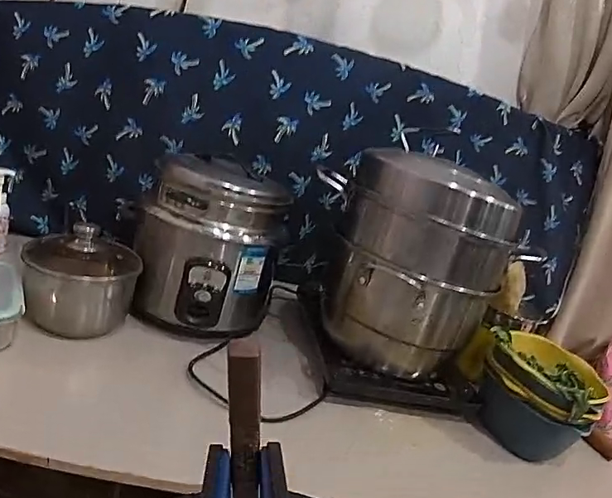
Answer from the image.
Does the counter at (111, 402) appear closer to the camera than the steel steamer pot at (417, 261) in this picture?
yep
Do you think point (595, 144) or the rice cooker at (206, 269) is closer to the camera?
the rice cooker at (206, 269)
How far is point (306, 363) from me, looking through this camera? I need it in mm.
826 mm
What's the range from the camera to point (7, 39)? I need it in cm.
83.8 cm
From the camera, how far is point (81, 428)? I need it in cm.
51.3 cm
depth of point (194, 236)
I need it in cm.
73.7 cm
